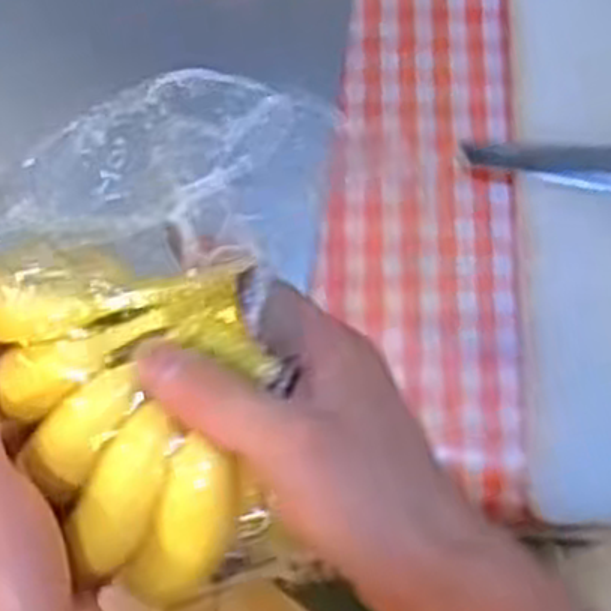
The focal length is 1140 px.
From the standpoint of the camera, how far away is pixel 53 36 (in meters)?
0.719

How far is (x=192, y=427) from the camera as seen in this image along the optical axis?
0.395m

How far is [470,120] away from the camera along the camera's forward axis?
2.276 ft

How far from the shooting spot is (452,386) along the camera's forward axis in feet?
2.147

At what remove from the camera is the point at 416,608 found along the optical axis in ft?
1.268

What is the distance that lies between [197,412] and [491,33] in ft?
1.339

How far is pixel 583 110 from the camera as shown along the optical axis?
2.434 ft

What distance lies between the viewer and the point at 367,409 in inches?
15.44

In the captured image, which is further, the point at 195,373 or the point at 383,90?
the point at 383,90

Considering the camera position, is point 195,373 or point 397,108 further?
point 397,108

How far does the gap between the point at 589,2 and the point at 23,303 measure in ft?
1.528

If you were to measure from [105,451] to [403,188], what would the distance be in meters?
0.327

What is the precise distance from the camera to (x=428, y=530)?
1.258ft

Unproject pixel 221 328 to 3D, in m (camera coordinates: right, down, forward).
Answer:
(-0.029, 0.007, 0.407)

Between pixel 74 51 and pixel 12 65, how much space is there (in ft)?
0.126

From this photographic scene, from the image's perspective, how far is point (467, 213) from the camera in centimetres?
68.0

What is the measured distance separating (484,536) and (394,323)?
287 mm

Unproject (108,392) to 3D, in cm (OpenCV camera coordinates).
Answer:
(-6.7, 2.9, 40.5)

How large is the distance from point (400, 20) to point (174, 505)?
41.6cm

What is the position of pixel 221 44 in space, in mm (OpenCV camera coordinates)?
(-54, -166, 714)
